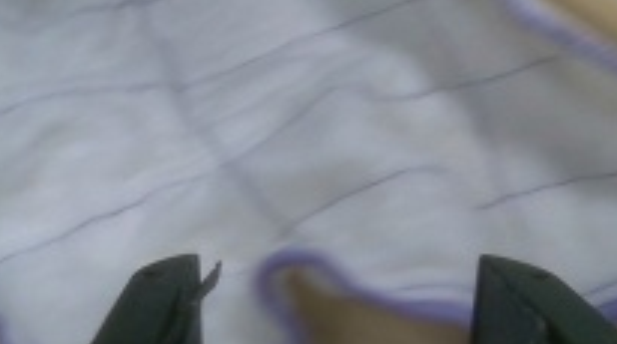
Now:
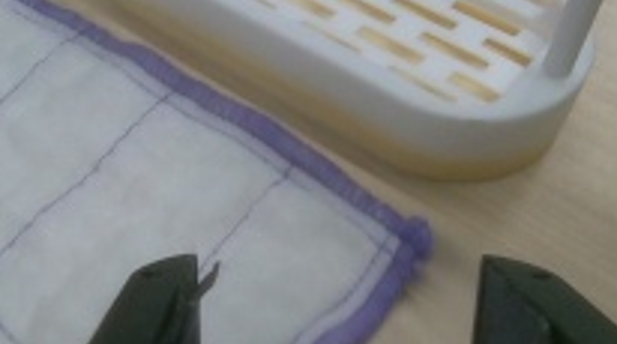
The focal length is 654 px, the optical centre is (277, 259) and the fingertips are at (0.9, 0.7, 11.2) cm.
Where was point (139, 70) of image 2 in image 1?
[537, 20]
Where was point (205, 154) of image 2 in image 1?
[598, 108]
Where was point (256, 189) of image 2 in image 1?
out of view
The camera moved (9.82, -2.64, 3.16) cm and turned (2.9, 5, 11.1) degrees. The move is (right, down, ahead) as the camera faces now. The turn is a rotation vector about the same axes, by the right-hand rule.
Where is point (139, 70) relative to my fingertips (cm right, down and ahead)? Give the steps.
Same point in image 1: (537, 20)
Lens distortion: small
Without the rotation = (537, 20) rotated by (-2.9, -5, -11.1) degrees = (424, 25)
Shift in x = 424 - 139 = 285 px
Pixels from centre = 424 - 277 = 147 px
Depth = (focal length * move right - pixels from centre * move ahead) / shift = (654 * 9.82 - 147 * 3.16) / 285 = (6422.28 - 464.52) / 285 = 5957.76 / 285 = 20.9 cm
Right of the camera = (x - centre x) * depth / focal length = (139 - 277) * 20.9 / 654 = -4.4 cm
Down from the camera = (y - centre y) * depth / focal length = (70 - 259) * 20.9 / 654 = -6.0 cm
Offset = (right, down, depth) - fingertips = (-4.4, -6.0, 20.9) - (0.9, 0.7, 11.2) = (-5.3, -6.7, 9.7) cm
Between the fingers? no
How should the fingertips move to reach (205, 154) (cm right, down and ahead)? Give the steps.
Same point in image 1: (598, 108)
Lens distortion: small
Without the rotation = (598, 108) rotated by (-2.9, -5, -11.1) degrees = (497, 96)
Shift in x = 497 - 205 = 292 px
Pixels from centre = 497 - 277 = 220 px
Depth = (focal length * move right - pixels from centre * move ahead) / shift = (654 * 9.82 - 220 * 3.16) / 292 = (6422.28 - 695.2) / 292 = 5727.08 / 292 = 19.6 cm
Right of the camera = (x - centre x) * depth / focal length = (205 - 277) * 19.6 / 654 = -2.2 cm
Down from the camera = (y - centre y) * depth / focal length = (154 - 259) * 19.6 / 654 = -3.1 cm
Offset = (right, down, depth) - fingertips = (-2.2, -3.1, 19.6) - (0.9, 0.7, 11.2) = (-3.1, -3.8, 8.4) cm
Between the fingers? no
